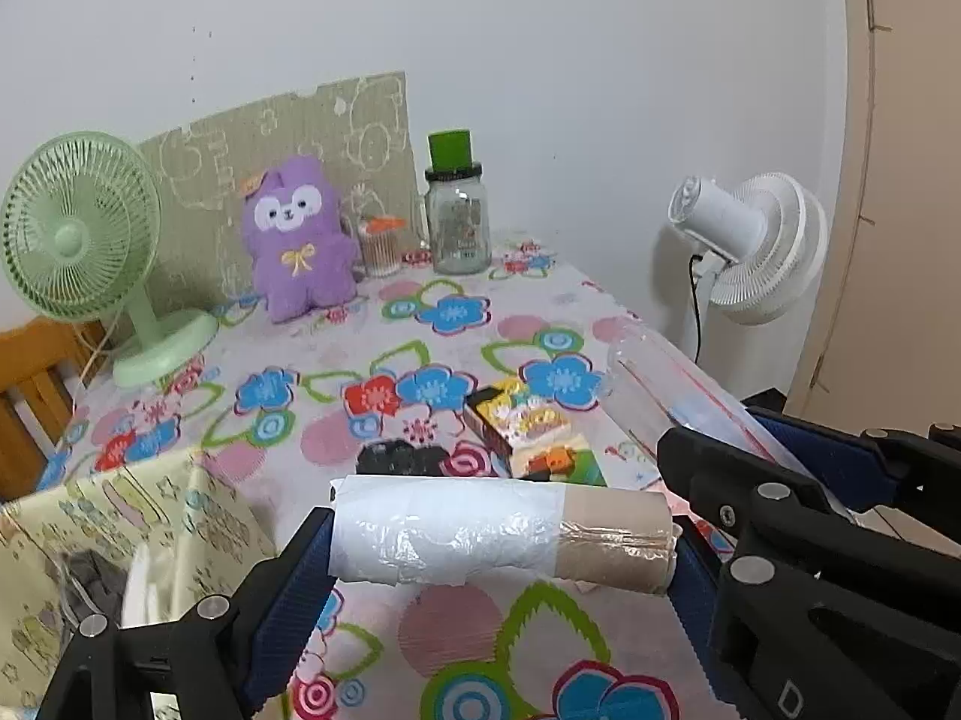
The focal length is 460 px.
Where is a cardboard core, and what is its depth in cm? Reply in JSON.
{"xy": [501, 540], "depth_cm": 10.2}
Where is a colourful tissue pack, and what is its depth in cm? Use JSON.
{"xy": [531, 437], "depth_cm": 30.5}
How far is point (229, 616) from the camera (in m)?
0.065
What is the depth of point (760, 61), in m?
0.658
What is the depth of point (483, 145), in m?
0.634
